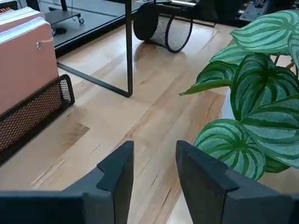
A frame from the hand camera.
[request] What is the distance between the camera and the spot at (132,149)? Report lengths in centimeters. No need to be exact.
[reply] Close to 9 cm.
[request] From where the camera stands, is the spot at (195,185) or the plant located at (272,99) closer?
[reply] Pretty sure it's the spot at (195,185).
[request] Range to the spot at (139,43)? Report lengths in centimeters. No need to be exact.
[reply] 48 cm or so.
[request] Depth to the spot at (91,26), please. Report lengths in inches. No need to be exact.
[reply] 20 in.
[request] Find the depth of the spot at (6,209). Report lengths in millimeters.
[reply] Looks like 34 mm.
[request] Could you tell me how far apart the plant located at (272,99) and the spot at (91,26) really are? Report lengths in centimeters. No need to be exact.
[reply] Close to 47 cm.
